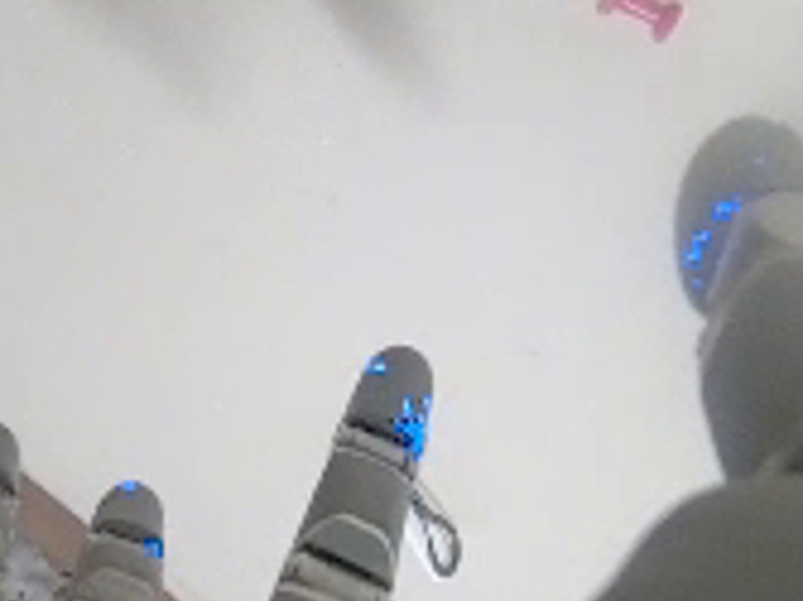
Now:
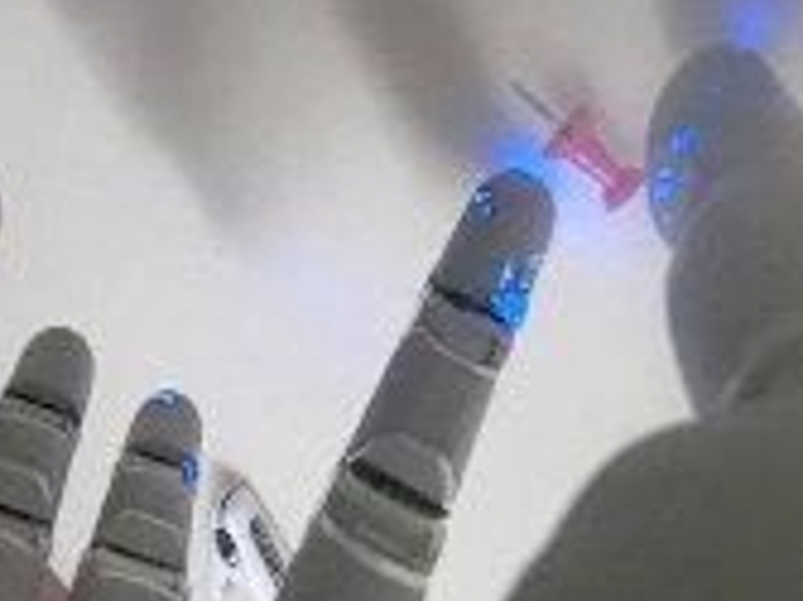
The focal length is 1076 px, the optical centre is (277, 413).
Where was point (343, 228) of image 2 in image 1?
[437, 140]
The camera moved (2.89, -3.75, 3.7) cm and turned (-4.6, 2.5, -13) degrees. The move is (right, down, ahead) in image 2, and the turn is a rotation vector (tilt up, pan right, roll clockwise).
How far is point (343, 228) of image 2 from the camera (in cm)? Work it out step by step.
Same point in image 1: (437, 140)
Lens distortion: small, but non-square pixels can throw off triangulation
Depth by eye ≈ 21.8 cm
